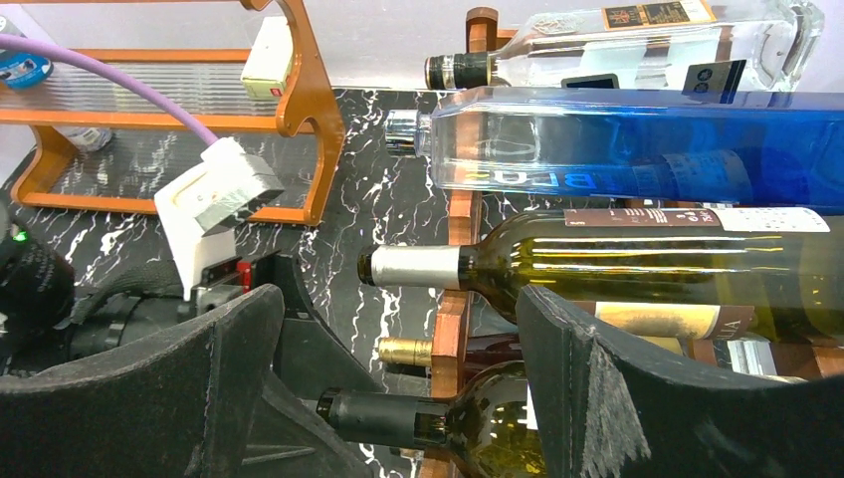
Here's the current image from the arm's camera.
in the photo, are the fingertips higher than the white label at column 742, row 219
No.

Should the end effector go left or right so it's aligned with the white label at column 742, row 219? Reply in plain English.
Relative to the end effector, the white label at column 742, row 219 falls on the right.

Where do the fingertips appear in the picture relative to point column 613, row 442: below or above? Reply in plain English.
The fingertips appear above point column 613, row 442 in the picture.

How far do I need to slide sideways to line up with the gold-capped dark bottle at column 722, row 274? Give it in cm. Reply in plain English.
Compared with the fingertips, the gold-capped dark bottle at column 722, row 274 sits off to the side by 16cm right.

